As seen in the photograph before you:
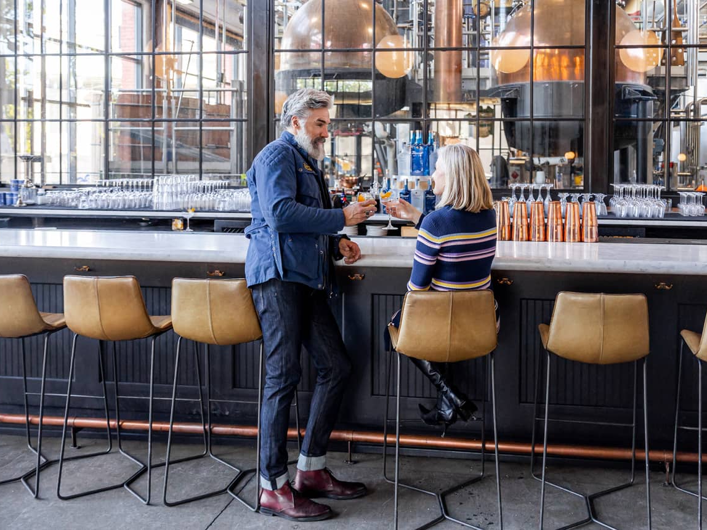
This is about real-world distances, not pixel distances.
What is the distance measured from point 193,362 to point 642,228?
3870mm

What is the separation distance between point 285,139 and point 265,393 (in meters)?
1.03

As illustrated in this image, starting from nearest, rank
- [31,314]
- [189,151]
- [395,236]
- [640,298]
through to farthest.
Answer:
[640,298]
[31,314]
[395,236]
[189,151]

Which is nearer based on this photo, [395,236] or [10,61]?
[395,236]

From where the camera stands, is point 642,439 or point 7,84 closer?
point 642,439

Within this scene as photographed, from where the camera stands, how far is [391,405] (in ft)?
11.8

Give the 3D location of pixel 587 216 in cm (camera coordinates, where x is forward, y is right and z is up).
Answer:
(411, 132, 28)

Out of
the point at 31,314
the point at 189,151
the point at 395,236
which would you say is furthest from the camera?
the point at 189,151

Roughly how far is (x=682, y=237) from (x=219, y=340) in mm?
4322

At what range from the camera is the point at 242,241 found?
3.95 metres

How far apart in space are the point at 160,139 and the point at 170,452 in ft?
15.6

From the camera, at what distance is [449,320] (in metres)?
2.85

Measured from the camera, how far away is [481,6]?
7.33m

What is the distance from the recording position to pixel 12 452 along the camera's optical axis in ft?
12.5

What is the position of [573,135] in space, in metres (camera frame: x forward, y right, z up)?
(6.89, 2.08, 1.23)

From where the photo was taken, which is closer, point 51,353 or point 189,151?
point 51,353

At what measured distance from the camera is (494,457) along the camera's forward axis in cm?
347

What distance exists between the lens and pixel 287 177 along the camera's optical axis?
2908mm

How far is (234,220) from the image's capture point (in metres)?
6.56

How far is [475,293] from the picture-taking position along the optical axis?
2866mm

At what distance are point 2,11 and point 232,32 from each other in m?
2.57

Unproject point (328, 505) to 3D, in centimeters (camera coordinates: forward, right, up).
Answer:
(312, -10, -101)

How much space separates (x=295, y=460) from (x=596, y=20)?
5081 mm
